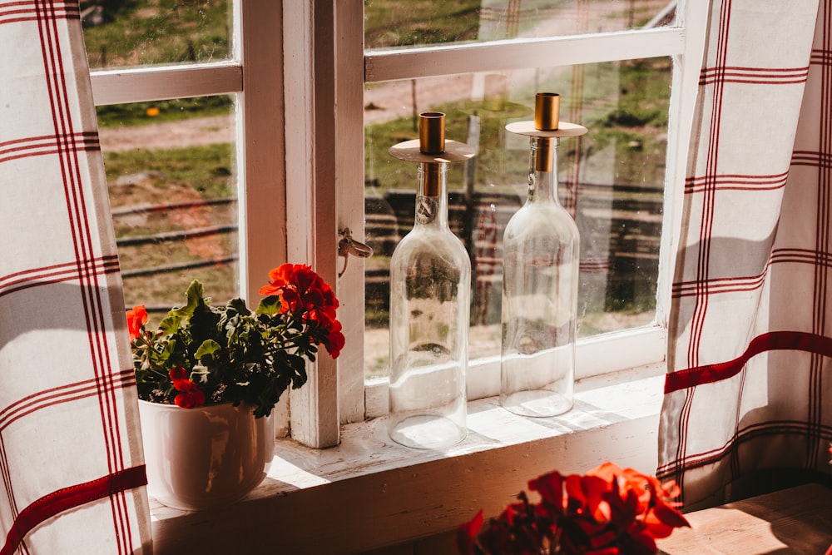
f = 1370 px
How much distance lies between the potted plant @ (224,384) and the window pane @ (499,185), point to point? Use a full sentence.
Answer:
As the crow flies, the potted plant @ (224,384) to the window pane @ (499,185) is 0.44 m.
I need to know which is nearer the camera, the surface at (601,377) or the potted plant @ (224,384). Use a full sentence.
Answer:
Weighing the surface at (601,377) against the potted plant @ (224,384) for camera distance, the nearer is the potted plant @ (224,384).
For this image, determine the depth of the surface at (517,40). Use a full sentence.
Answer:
The surface at (517,40) is at a depth of 1.53 m.
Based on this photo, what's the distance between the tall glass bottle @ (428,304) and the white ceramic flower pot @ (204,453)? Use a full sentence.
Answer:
The vector from the tall glass bottle @ (428,304) to the white ceramic flower pot @ (204,453) has a length of 0.30 m.
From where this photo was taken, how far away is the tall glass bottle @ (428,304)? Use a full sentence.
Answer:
From the lens, the tall glass bottle @ (428,304) is about 1.48 m away.
